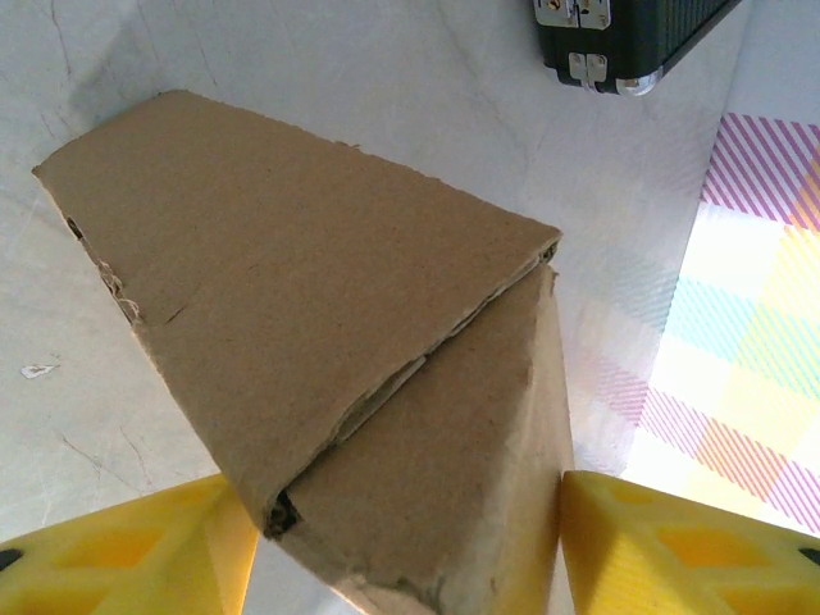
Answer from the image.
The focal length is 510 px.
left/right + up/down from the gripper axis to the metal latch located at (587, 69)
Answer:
The in-plane displacement from the gripper axis to the metal latch located at (587, 69) amounts to 3.6 inches to the right and 2.8 inches up.
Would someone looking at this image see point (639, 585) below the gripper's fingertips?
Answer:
Yes.
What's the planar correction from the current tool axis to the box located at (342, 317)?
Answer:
That's 0.4 inches to the left and 1.4 inches up.
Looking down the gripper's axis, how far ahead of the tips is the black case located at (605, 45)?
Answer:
Roughly 7.7 inches ahead of the tips.
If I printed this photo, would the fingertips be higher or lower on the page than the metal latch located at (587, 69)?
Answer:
The fingertips are lower in the photo.
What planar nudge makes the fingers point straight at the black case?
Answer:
Approximately 3.7 inches to the right and 3.2 inches up.
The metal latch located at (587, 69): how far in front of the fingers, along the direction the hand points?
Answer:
The metal latch located at (587, 69) is 8.2 inches ahead.
